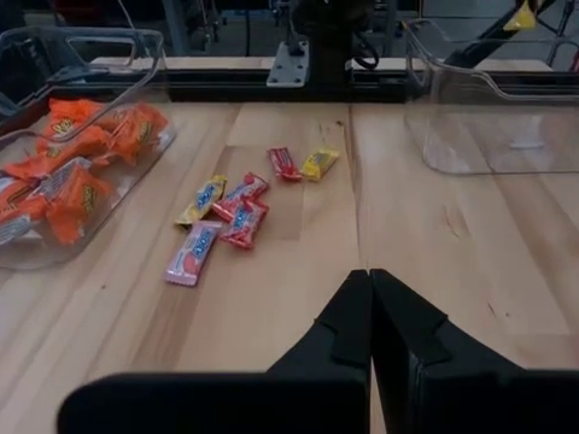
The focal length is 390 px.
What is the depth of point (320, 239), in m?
0.31
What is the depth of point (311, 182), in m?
0.37
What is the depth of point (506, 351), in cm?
23.6
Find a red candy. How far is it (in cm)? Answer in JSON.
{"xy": [250, 212], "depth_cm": 32.0}
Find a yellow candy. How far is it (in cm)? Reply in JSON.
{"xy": [320, 160], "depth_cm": 38.7}
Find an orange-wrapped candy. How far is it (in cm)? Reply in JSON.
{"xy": [85, 191], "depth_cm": 31.2}
